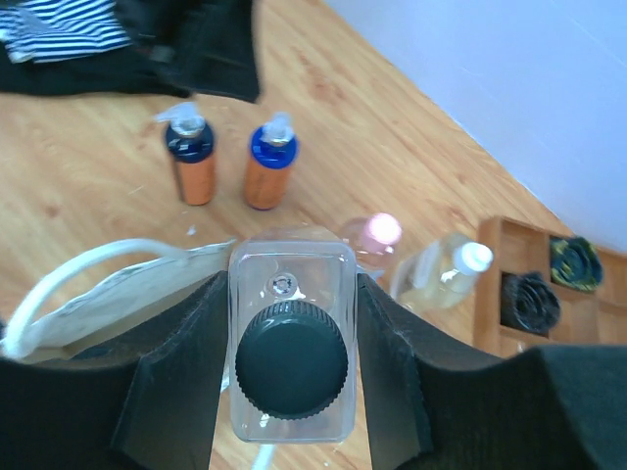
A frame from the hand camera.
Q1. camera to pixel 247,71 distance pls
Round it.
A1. 0.26 metres

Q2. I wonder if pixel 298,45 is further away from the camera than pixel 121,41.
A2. yes

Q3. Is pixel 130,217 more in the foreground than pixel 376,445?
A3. no

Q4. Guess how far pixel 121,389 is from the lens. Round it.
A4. 0.06 metres

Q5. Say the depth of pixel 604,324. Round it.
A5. 0.61 metres

